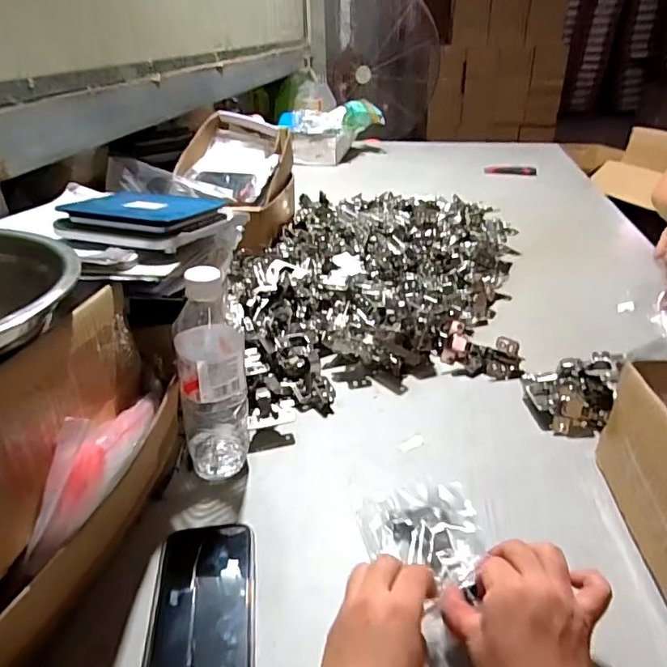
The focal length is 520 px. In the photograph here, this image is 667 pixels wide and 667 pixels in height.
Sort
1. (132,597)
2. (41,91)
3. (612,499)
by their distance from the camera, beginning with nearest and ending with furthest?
1. (132,597)
2. (612,499)
3. (41,91)

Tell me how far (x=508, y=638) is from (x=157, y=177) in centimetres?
94.4

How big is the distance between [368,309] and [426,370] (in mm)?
151

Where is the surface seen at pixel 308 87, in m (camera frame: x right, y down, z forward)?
(-0.100, -0.965, 2.036)

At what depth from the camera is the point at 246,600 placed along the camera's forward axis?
0.423 meters

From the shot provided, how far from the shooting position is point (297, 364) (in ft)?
2.252

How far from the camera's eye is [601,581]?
37.5 centimetres

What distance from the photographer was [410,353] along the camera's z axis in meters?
0.713

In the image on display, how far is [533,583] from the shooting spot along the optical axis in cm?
35.9

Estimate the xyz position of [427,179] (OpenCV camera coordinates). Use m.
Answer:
(0.310, -0.506, 1.702)

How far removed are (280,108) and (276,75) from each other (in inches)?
14.19

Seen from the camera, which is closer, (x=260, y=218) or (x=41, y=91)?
(x=41, y=91)

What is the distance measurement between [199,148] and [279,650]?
3.371 feet

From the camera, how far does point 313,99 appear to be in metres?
2.014

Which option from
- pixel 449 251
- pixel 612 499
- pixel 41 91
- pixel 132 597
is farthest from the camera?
pixel 449 251

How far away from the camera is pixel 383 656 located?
1.066 ft

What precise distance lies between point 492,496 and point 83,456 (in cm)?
37.9

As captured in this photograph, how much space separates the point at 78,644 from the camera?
0.400m

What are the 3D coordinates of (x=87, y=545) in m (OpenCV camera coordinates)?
(-0.181, 0.156, 0.382)

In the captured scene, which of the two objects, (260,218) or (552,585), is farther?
(260,218)

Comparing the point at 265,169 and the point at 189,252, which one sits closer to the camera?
the point at 189,252

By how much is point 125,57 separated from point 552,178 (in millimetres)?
1189

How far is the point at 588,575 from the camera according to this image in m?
0.381
